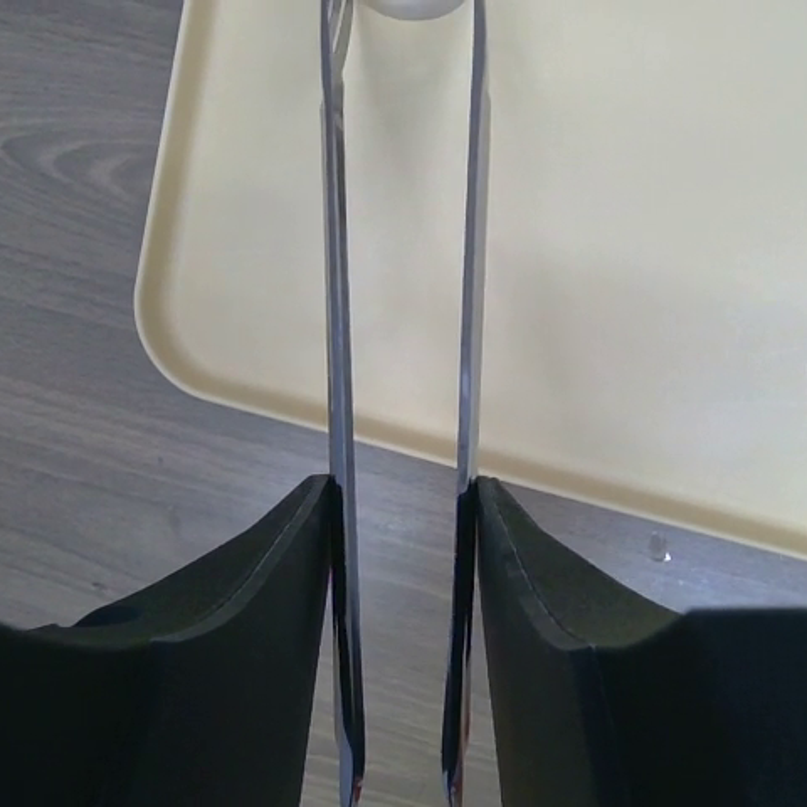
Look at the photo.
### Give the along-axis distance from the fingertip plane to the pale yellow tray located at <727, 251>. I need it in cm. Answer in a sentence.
The approach-axis offset between the TCP and the pale yellow tray located at <727, 251> is 10.9 cm.

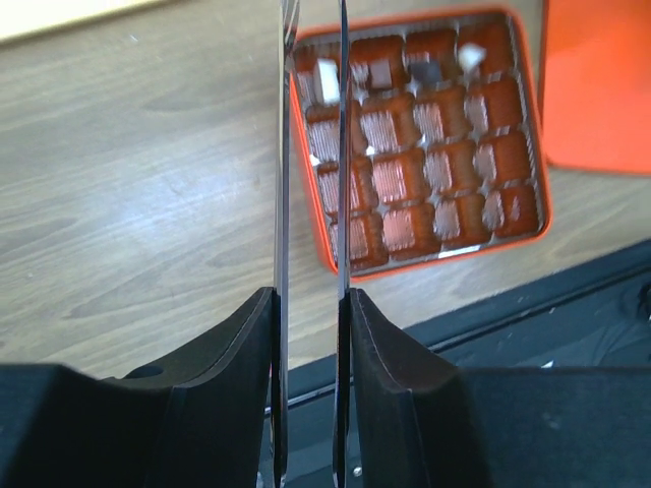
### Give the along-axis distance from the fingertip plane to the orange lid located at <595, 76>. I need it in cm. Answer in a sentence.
The approach-axis offset between the TCP and the orange lid located at <595, 76> is 28.0 cm.

